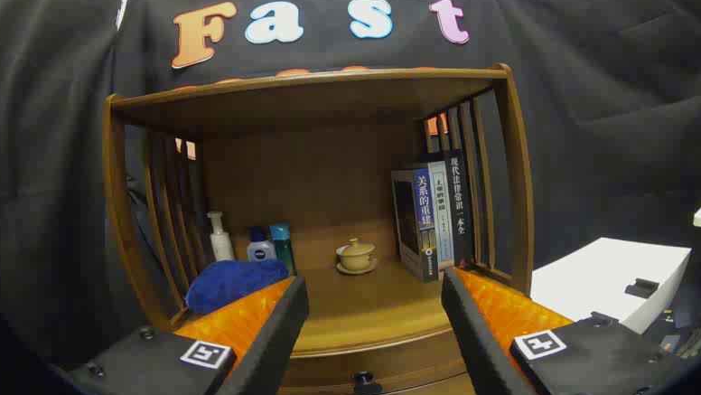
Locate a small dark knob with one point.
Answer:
[364,381]

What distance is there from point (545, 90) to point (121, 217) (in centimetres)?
168.3

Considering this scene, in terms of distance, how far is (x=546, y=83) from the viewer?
3.782ft

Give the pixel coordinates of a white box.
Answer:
[611, 277]

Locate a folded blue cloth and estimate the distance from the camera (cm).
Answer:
[233, 282], 52.5 cm

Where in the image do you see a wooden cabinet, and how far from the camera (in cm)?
(317, 183), 73.6 cm

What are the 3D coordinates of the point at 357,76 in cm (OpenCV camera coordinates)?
(0.7, -17.2, 34.0)

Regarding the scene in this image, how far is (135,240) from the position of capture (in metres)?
0.347

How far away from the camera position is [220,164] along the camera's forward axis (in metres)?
0.697

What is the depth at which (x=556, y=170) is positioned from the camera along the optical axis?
120.9 centimetres

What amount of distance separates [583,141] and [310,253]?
1.311 m

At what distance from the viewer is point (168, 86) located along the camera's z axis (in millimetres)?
952

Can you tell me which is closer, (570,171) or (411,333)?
(411,333)

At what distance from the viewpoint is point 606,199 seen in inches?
39.16

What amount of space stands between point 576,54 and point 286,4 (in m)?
1.403

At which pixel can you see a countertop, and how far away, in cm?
(371, 314), 47.8 cm

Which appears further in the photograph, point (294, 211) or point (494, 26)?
point (494, 26)

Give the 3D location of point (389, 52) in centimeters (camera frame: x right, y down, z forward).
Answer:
(16.2, -69.9, 110.8)

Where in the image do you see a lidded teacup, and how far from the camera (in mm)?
(357, 256), 660 mm

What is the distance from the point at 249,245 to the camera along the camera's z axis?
66.8 centimetres

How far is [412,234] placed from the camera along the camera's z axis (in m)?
0.604

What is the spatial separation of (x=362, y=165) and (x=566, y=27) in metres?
1.344
